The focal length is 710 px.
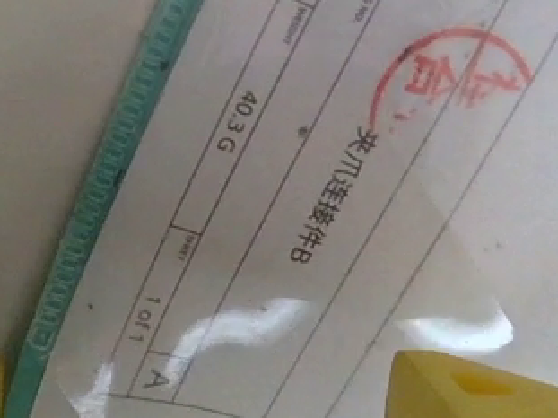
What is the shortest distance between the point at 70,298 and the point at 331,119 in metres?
0.046

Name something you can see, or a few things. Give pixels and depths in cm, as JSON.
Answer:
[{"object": "red stamp", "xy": [435, 74], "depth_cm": 10.9}]

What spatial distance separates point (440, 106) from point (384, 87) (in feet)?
0.036

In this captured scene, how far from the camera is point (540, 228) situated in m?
0.131

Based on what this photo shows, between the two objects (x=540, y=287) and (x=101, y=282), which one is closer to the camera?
(x=101, y=282)

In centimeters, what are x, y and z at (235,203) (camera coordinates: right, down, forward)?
(-0.6, -0.1, 10.4)

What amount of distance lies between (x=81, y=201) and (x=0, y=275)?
0.015 m

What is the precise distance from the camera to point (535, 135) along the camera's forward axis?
12.2 centimetres

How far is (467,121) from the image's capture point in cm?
11.5

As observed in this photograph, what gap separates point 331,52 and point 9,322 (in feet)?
0.194

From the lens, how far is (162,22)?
0.089m

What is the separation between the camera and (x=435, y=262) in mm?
124

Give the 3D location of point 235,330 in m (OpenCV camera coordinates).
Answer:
(-0.007, 0.019, 0.113)

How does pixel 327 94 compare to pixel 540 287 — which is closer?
pixel 327 94

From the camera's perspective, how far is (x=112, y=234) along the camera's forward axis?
98mm

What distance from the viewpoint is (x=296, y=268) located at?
113mm

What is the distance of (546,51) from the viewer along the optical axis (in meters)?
0.116
